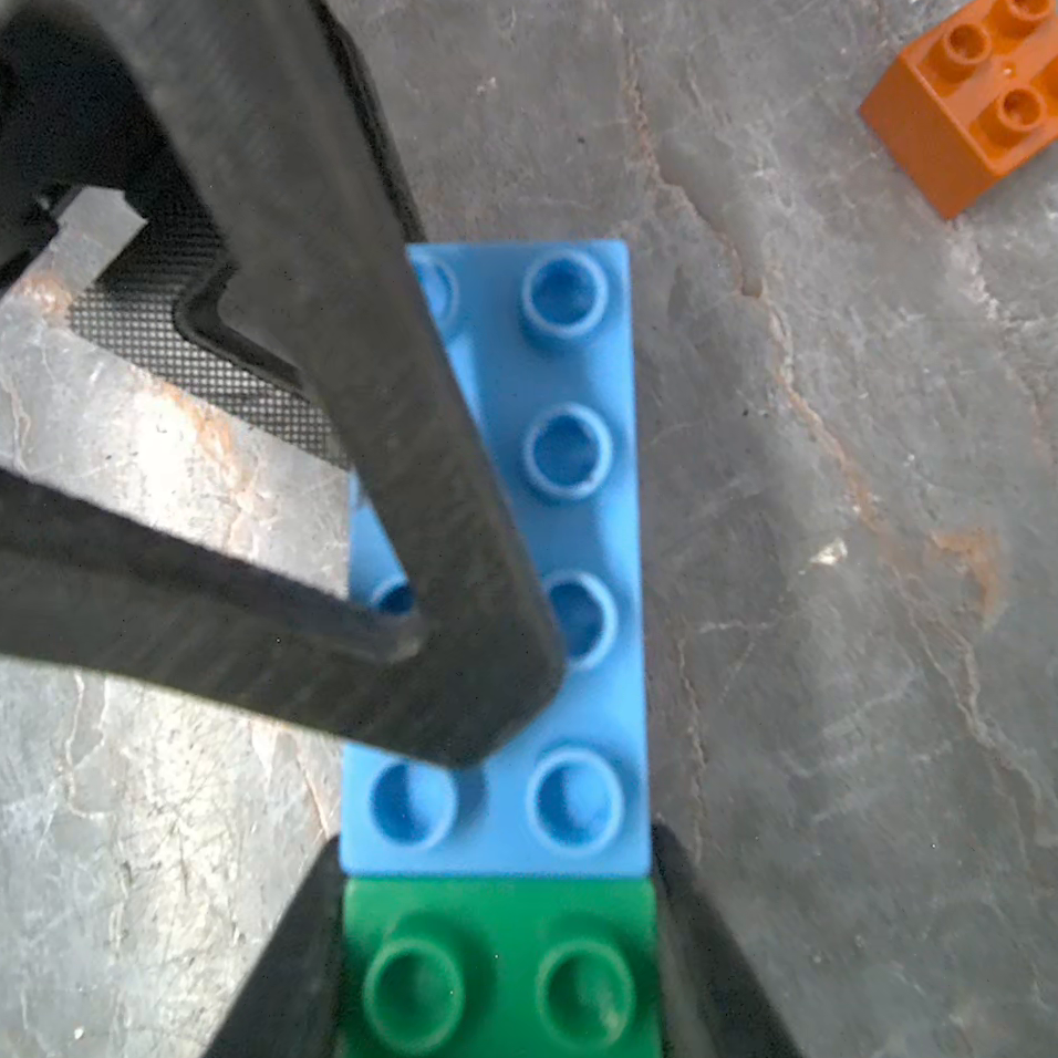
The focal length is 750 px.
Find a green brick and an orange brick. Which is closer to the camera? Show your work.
Green brick: pixel (497, 974), depth: about 7.3 cm
Orange brick: pixel (998, 79), depth: about 15.1 cm
Compare the depths: 7.3 < 15.1
Closer: green brick
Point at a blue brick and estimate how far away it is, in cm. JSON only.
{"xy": [549, 812], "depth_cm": 7.4}
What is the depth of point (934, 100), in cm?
15.1
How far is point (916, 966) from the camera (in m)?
0.14
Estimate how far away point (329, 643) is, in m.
0.07
